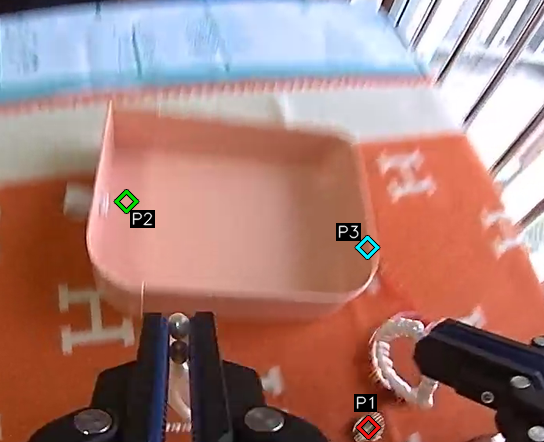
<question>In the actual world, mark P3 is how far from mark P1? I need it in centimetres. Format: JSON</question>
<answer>{"answer_cm": 11.7}</answer>
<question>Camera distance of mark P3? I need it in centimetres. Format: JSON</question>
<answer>{"answer_cm": 30.8}</answer>
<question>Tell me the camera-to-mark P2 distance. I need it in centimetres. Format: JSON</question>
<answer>{"answer_cm": 32.4}</answer>
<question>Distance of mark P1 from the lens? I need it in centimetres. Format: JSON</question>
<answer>{"answer_cm": 28.8}</answer>
